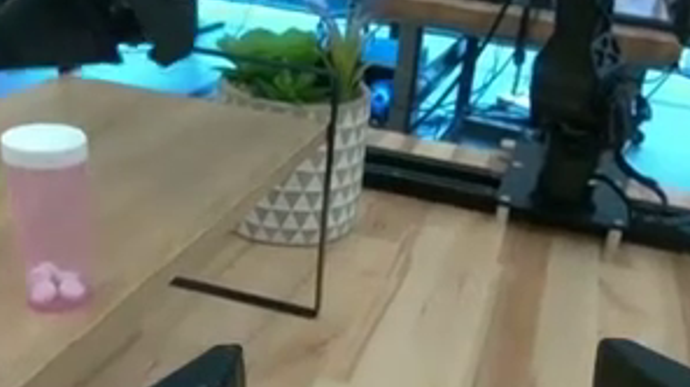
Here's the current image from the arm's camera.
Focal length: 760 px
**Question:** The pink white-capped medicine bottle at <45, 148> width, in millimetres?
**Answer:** 25 mm

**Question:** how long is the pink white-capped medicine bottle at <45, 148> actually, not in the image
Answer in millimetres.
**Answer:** 66 mm

